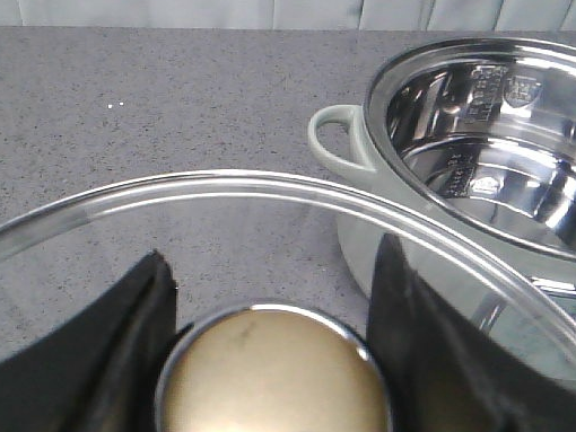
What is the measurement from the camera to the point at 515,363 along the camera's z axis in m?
0.084

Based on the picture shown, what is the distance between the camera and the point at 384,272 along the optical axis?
12.5 cm

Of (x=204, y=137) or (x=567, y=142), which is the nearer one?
(x=567, y=142)

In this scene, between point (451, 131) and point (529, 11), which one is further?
point (529, 11)

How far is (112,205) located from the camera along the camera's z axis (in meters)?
0.184

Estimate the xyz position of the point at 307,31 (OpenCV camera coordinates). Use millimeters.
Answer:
(26, -247, 723)

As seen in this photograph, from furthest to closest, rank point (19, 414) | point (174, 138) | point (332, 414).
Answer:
point (174, 138) → point (332, 414) → point (19, 414)

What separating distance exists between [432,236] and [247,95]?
0.452 m

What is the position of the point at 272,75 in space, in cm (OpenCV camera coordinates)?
(-1.8, -16.6, 64.0)

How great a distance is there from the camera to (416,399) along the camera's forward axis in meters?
0.099

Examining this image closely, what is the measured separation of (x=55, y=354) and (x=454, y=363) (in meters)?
0.058

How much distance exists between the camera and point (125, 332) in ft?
0.296

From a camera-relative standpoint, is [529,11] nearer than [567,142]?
No

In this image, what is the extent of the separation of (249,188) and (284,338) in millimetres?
100

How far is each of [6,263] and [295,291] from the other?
268mm

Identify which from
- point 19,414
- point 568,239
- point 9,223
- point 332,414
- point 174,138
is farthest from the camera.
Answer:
point 174,138

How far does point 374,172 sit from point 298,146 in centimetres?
21.9

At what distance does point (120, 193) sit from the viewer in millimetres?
184

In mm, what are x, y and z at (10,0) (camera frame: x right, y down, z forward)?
(-341, -265, 666)

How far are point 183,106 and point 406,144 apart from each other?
0.261 m

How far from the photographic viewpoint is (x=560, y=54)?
0.427 m

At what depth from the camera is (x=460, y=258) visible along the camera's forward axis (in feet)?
0.597

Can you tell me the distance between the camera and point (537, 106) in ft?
1.464
